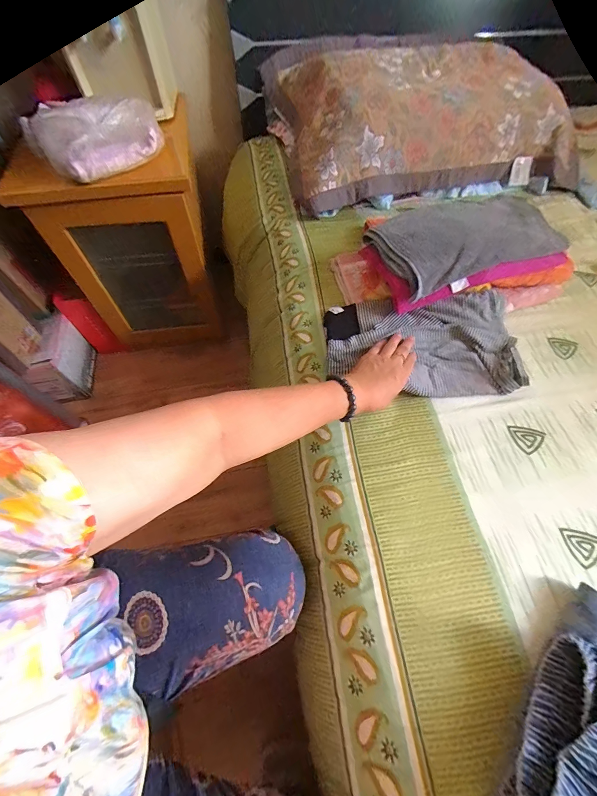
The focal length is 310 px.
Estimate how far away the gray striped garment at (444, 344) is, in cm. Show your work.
Endpoints: (327, 358), (517, 341)
True size ≈ 32.0 cm
Size in the image = √((517 − 327)² + (358 − 341)²) = 191 px
Depth = focal length × true size ÷ size in the image = 310 × 32.0 ÷ 191 = 51.9 cm
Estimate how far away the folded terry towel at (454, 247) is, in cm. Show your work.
Endpoints: (383, 263), (541, 212)
True size ≈ 29.4 cm
Size in the image = √((541 − 383)² + (263 − 212)²) = 166 px
Depth = focal length × true size ÷ size in the image = 310 × 29.4 ÷ 166 = 54.9 cm
